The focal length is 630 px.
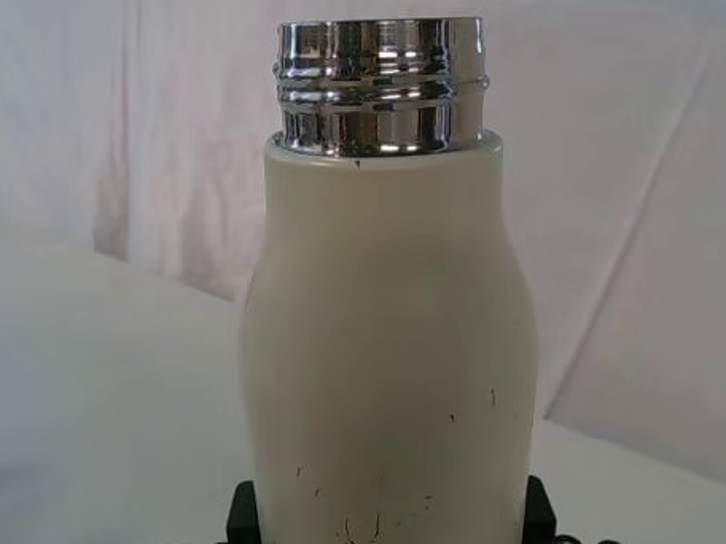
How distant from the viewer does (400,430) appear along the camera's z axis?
0.124 meters

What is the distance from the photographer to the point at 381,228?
0.371ft

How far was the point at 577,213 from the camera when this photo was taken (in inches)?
19.41

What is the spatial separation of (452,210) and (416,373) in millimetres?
32

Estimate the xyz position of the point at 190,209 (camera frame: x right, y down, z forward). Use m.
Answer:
(-0.188, -0.068, 0.685)

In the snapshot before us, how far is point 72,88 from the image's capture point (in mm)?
719

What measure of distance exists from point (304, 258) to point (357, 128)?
0.026 meters

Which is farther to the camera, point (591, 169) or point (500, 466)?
point (591, 169)

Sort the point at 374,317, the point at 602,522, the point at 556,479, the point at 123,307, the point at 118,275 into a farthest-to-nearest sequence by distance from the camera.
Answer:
the point at 118,275, the point at 123,307, the point at 556,479, the point at 602,522, the point at 374,317

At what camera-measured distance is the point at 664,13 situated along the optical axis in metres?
0.436

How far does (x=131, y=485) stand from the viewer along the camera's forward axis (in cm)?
36.4

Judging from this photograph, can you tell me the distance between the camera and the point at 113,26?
0.670 metres

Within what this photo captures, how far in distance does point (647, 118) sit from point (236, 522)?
16.52 inches

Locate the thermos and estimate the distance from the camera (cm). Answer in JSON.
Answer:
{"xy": [389, 382], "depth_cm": 12.0}

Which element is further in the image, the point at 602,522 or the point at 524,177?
the point at 524,177

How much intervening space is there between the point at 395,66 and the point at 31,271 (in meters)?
0.616

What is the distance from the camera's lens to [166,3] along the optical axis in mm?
632

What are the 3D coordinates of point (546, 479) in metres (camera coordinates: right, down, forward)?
(0.125, 0.141, 0.418)
